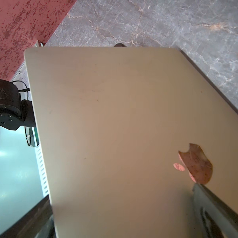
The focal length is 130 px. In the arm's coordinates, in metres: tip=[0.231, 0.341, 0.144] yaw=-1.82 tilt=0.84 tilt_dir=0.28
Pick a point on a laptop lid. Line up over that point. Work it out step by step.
Laptop lid: at (125, 124)
Where the gripper would land: (170, 170)
Gap right in the picture ≈ -0.006 m
Gap up in the picture ≈ 0.048 m
Picture right, in the arm's axes = (cos(yaw), sin(yaw)) = (cos(-1.82), sin(-1.82)) = (-0.247, -0.969)
Picture up, in the arm's axes = (-sin(yaw), cos(yaw)) = (0.969, -0.247)
Move = gap right × picture right + gap up × picture up = -0.006 × (-0.247, -0.969) + 0.048 × (0.969, -0.247) = (0.048, -0.006) m
New position = tip + move = (0.231, 0.341) + (0.048, -0.006) = (0.279, 0.335) m
Distance to move = √(0.048² + (-0.006)²) = 0.048 m
Already lined up (within 0.02 m)? 0.048 ≥ 0.02, so no
